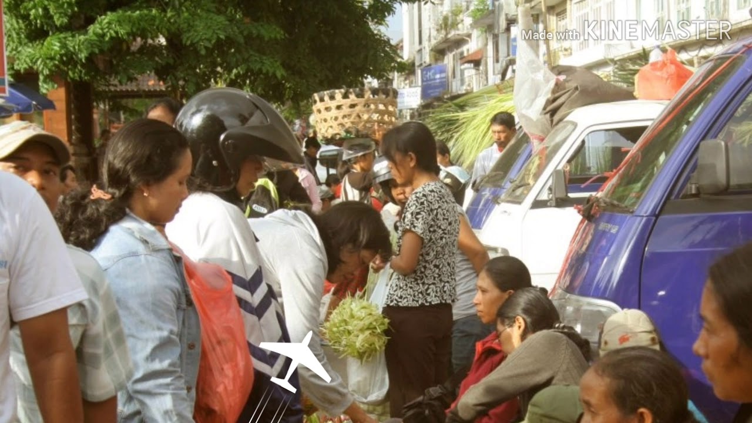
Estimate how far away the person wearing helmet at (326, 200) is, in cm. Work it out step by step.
Edge pixels: (323, 185), (325, 209)
Actual span ≈ 30.2 cm
Span in the image = sqrt((325 - 323)^2 + (209 - 185)^2) = 24 px
Focal length ≈ 1060 px
Depth = focal length * actual span / span in the image = 1060 * 30.2 / 24 = 1333.8 cm
